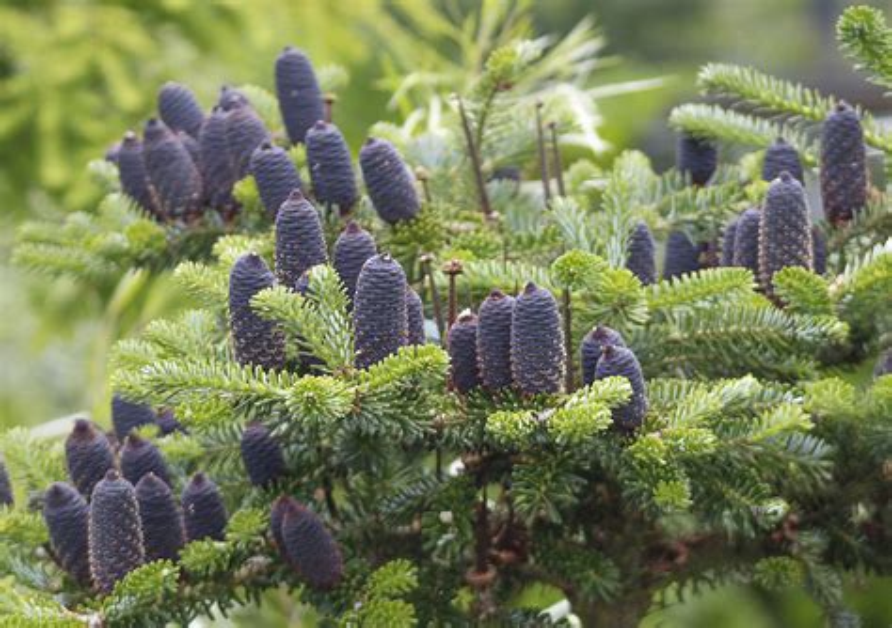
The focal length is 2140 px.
Query: What depth does the camera see the dark blue cone located at x=113, y=533 at? No need to be exact. Reply in plain English.
Result: The camera is separated from the dark blue cone located at x=113, y=533 by 99 cm.
Query: Measure the straight-line distance from the small immature cone located at x=844, y=166 to the brown stem located at x=475, y=162. No need to be exact. Reply in plain English.
Result: The Euclidean distance from the small immature cone located at x=844, y=166 to the brown stem located at x=475, y=162 measures 21 cm.
Query: Could you figure out which of the brown stem located at x=475, y=162 and pixel x=388, y=412 is farther away? Reply in plain English.
Result: Of the brown stem located at x=475, y=162 and pixel x=388, y=412, the more distant from the viewpoint is the brown stem located at x=475, y=162.
